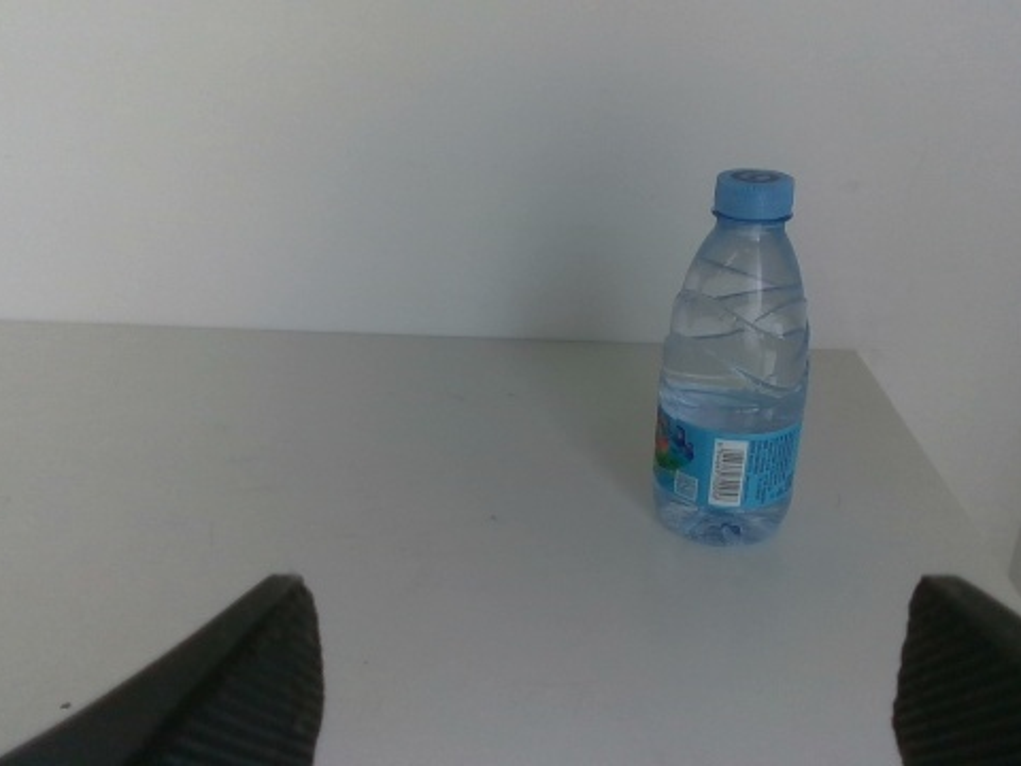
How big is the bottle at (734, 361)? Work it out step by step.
Actual span: about 16.6 cm
Edge pixels: (720, 542), (750, 171)
Span in the image = sqrt((750 - 720)^2 + (542 - 171)^2) = 372 px
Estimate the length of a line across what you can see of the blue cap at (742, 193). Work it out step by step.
Actual span: about 3.0 cm
Edge pixels: (715, 191), (791, 198)
Span in the image = sqrt((791 - 715)^2 + (198 - 191)^2) = 76 px
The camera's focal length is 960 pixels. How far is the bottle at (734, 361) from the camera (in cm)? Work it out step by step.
Distance = focal length * actual span / span in the image = 960 * 16.6 / 372 = 42.8 cm
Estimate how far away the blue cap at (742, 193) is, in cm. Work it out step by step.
Distance = focal length * actual span / span in the image = 960 * 3.0 / 76 = 37.9 cm
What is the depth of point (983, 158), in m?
0.606
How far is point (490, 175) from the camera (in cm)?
60.9
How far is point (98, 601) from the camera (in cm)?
39.5
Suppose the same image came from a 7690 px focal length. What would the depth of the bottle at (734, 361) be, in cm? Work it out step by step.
Distance = focal length * actual span / span in the image = 7690 * 16.6 / 372 = 343.2 cm
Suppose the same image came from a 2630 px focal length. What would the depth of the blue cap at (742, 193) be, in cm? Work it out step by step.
Distance = focal length * actual span / span in the image = 2630 * 3.0 / 76 = 103.8 cm
